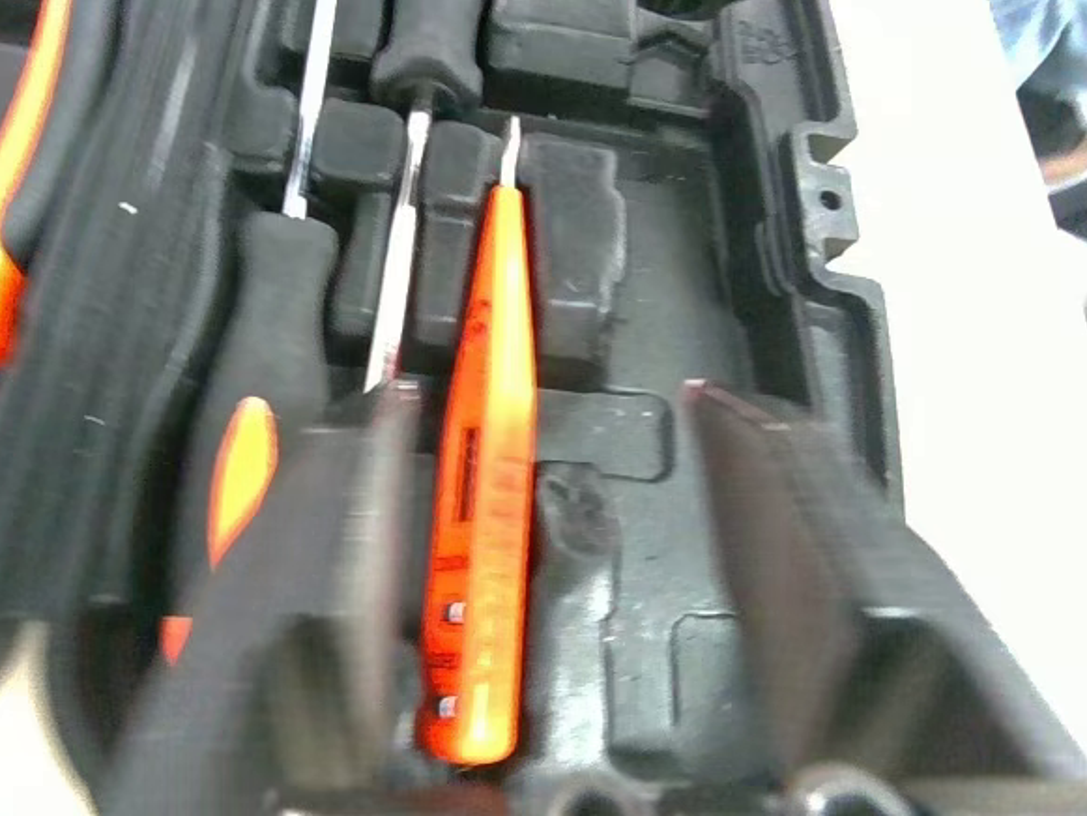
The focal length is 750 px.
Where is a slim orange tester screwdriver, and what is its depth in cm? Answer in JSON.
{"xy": [483, 515], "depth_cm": 12.2}
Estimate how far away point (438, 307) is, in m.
0.144
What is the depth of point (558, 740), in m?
0.115
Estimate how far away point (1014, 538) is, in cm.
16.6
